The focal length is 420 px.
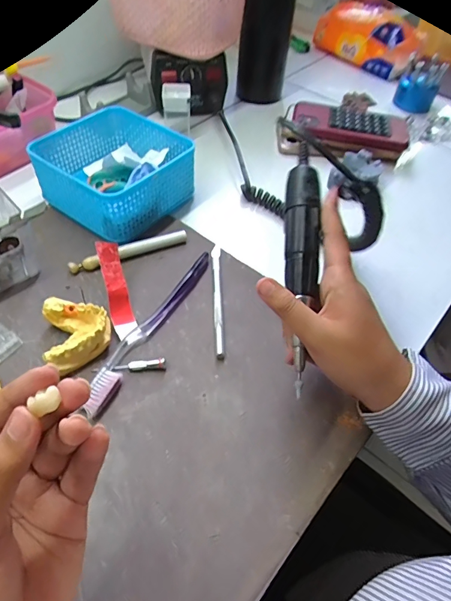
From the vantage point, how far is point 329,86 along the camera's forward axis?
0.741 metres

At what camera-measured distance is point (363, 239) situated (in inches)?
15.19

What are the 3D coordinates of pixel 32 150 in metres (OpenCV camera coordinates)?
(-0.191, -0.148, 0.413)

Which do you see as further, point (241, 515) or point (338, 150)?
point (338, 150)

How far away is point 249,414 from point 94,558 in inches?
5.52

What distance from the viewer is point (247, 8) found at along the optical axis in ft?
1.809

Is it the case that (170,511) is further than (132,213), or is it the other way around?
(132,213)

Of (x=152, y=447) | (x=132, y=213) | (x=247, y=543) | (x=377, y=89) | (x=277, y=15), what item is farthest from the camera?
(x=377, y=89)

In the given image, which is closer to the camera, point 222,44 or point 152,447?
point 152,447

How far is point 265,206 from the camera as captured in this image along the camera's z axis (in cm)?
47.4

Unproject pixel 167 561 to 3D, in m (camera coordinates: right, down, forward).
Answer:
(-0.037, 0.163, 0.260)

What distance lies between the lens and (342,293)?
0.934 feet

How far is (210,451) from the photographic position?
1.000ft

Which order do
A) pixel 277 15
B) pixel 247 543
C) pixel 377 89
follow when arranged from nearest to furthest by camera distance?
pixel 247 543
pixel 277 15
pixel 377 89

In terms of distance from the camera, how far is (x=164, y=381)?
0.339 m

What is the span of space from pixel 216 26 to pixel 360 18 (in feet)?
1.142

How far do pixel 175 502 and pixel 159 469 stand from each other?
0.025 m

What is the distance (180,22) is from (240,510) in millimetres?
511

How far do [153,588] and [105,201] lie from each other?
304 millimetres

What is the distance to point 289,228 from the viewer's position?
319mm

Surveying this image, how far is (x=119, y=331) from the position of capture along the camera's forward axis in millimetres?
362

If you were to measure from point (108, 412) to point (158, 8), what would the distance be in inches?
18.46

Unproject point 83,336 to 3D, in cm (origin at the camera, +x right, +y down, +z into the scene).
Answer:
(-11.3, 2.8, 33.3)
